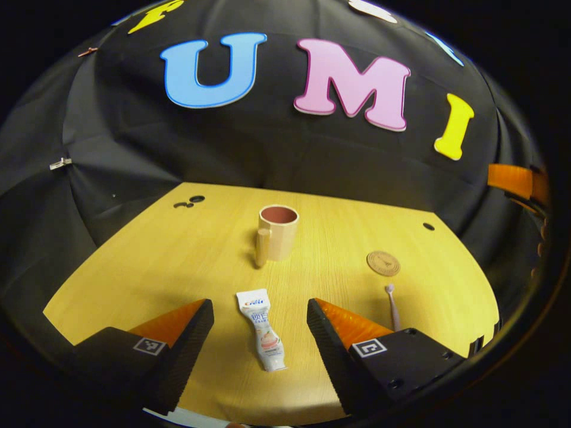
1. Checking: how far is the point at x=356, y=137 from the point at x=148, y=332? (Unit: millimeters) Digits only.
628
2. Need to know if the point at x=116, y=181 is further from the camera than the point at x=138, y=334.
yes
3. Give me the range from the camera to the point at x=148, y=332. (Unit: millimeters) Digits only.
68
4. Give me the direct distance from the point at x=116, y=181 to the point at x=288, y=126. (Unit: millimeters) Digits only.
664
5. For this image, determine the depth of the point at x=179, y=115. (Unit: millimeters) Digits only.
463
